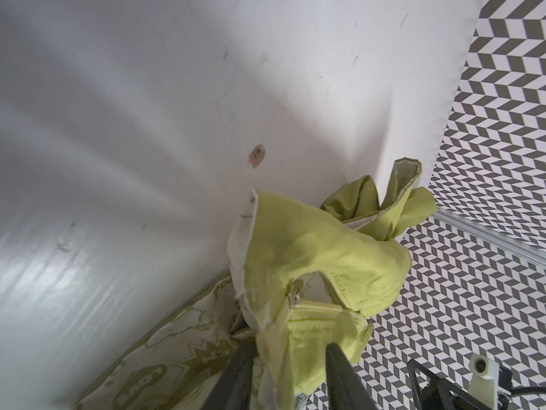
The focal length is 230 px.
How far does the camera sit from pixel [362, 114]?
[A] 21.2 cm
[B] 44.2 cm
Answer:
A
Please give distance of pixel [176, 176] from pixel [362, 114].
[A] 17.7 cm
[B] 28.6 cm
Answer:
A
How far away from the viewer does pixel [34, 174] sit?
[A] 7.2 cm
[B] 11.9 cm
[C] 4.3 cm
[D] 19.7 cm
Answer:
A
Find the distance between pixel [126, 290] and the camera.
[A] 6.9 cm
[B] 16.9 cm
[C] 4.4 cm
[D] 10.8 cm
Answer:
D
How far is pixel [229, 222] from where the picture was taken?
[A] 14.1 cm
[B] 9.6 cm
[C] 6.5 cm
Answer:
A
